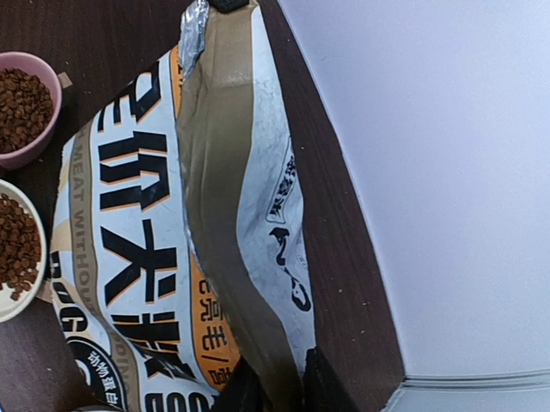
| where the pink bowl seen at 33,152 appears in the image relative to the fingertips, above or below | Above |
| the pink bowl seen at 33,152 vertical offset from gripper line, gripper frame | Up: 4.9 cm |
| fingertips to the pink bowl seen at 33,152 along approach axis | 14.9 cm |
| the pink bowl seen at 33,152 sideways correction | Left: 24.2 cm |
